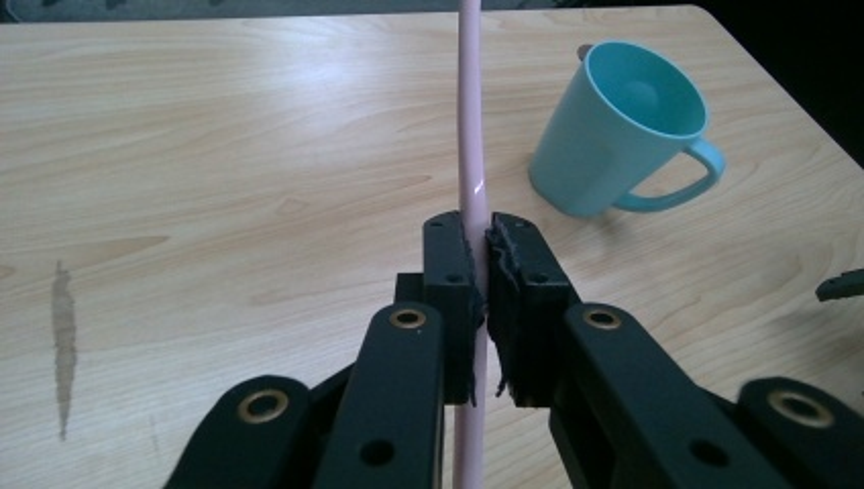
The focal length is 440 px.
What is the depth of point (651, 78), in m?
0.313
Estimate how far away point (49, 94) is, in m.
0.280
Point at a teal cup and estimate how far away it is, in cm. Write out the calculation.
Location: (591, 143)
Edges: (559, 105), (710, 186)
Apparent size = sqrt((710 - 559)**2 + (186 - 105)**2) = 171 px
True size ~ 11.1 cm
Depth = focal length * true size / apparent size = 440 * 11.1 / 171 = 28.6 cm
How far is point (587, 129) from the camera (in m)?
0.277
